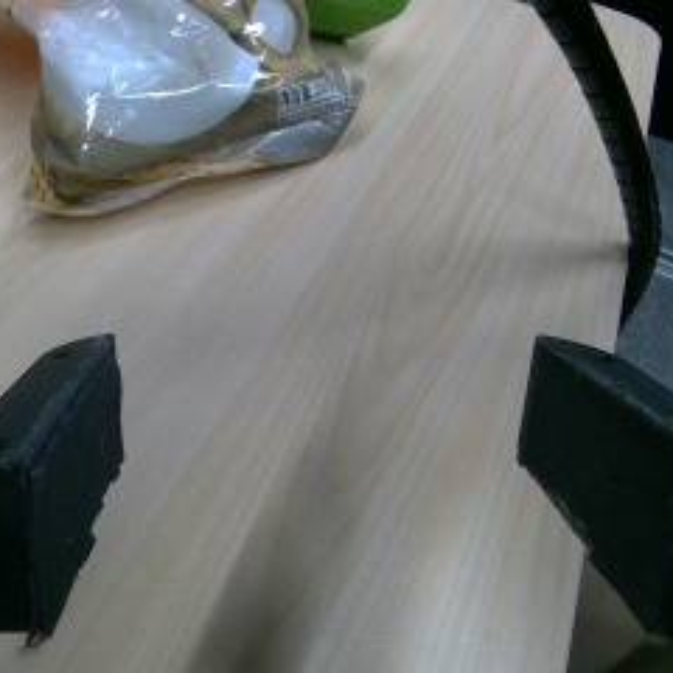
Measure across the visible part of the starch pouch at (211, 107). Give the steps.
True size: about 12.5 cm
Endpoints: (37, 107), (354, 107)
Size in pixels = 354 - 37 = 317 px
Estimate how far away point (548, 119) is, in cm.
30.0
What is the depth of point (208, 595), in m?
0.147
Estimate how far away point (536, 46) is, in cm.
34.7
